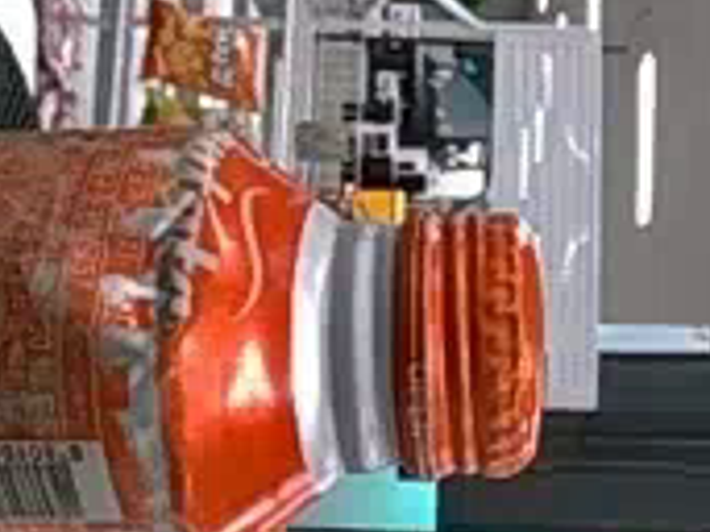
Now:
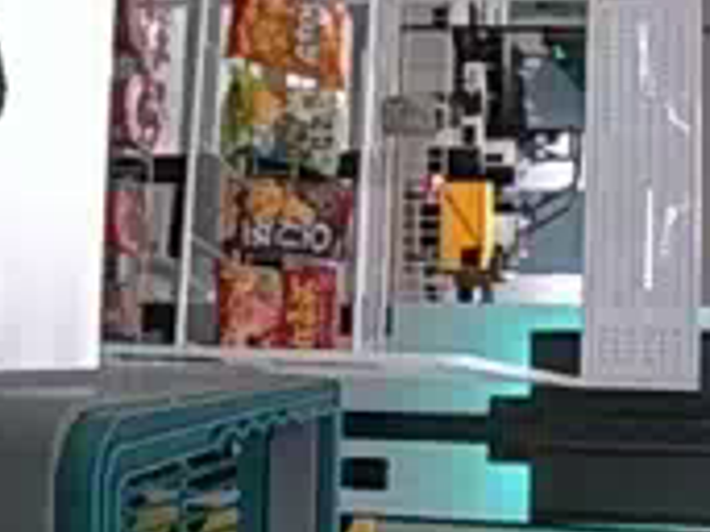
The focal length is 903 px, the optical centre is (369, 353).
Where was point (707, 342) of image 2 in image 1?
[605, 363]
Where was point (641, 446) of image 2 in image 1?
[542, 463]
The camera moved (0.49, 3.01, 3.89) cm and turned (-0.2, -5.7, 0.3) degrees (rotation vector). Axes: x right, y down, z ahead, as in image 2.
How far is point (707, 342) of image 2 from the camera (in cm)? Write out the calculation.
Match in image 1: (605, 363)
Lens distortion: small
Without the rotation = (605, 363) rotated by (0.2, 5.7, -0.3) degrees = (704, 359)
Shift in y = 359 − 342 = 17 px
Pixels from centre = 359 − 353 = 6 px
Depth = (focal length × move down − pixels from centre × move ahead) / shift = (903 × 3.01 − 6 × 3.89) / 17 = (2718.03 − 23.34) / 17 = 2694.69 / 17 = 158.5 cm
